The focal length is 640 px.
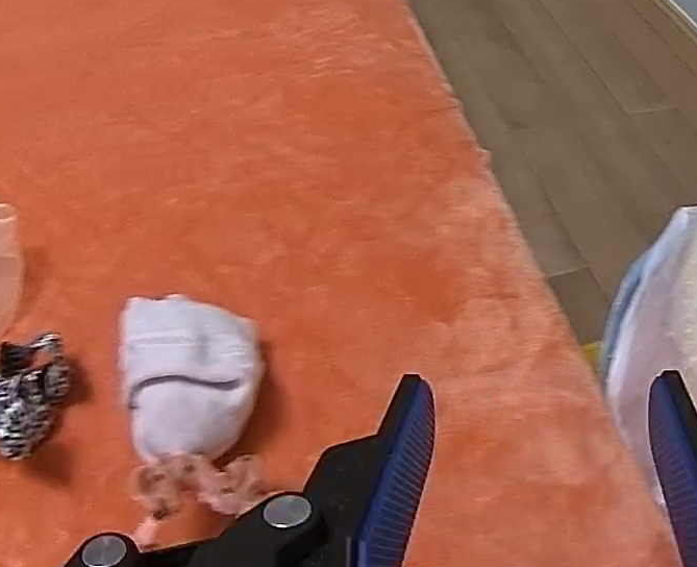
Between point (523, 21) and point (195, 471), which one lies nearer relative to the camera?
point (195, 471)

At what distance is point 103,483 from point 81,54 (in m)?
0.311

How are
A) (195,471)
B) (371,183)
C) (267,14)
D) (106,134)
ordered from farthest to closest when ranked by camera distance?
(267,14) → (106,134) → (371,183) → (195,471)

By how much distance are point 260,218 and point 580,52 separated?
1092mm

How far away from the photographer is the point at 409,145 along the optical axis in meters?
0.356

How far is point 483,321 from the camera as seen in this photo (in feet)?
0.942

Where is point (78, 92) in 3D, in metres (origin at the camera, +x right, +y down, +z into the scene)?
(-0.192, -0.120, 0.399)

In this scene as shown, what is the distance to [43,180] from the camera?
35.5 cm

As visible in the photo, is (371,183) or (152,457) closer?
(152,457)

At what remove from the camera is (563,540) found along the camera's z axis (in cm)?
22.5

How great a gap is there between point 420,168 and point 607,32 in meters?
1.134

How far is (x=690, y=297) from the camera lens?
9.65 inches

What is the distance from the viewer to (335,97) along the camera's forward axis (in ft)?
1.243

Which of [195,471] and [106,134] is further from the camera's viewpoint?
[106,134]

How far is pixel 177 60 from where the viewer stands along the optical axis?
409 millimetres

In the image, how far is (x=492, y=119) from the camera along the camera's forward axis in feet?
3.540

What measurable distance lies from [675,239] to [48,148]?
1.279ft

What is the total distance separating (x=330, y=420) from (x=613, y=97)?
3.487 ft

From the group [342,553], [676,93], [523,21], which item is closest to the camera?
[342,553]

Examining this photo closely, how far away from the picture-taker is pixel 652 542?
224 millimetres

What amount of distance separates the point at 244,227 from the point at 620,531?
22.4 cm

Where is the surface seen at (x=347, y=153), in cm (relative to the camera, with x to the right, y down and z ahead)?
(-0.2, -7.1, 35.0)

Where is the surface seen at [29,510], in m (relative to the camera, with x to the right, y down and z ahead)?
(-0.147, 0.099, 0.246)
